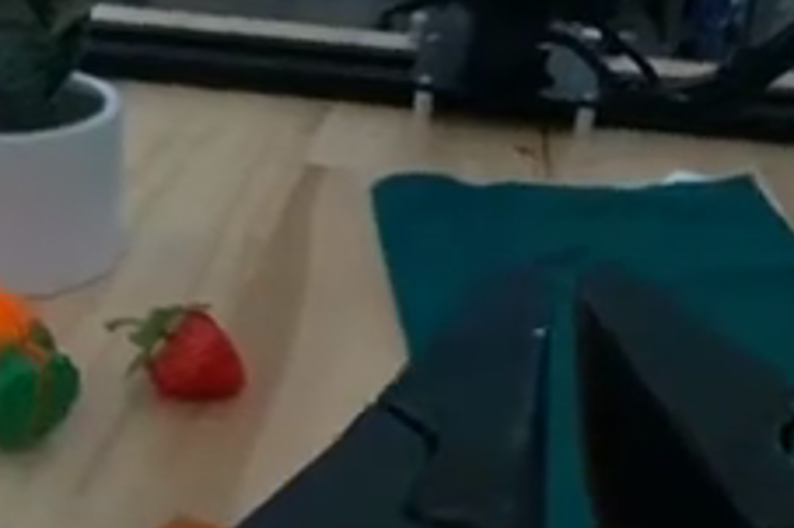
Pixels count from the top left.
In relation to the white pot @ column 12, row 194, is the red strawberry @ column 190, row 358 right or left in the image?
right
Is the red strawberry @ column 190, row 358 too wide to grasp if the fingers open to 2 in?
No
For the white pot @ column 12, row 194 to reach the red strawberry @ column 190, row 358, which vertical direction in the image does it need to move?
down
